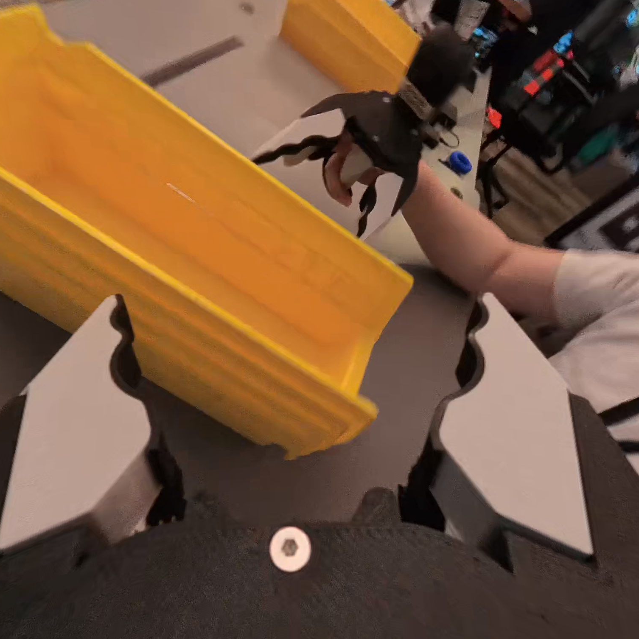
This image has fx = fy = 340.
The camera depth at the spot at pixel [451, 480] is 0.07 m.
The distance from the camera to the spot at pixel [425, 425] is 0.41 m.
The image puts the spot at pixel [616, 456] at a depth of 0.07 m.
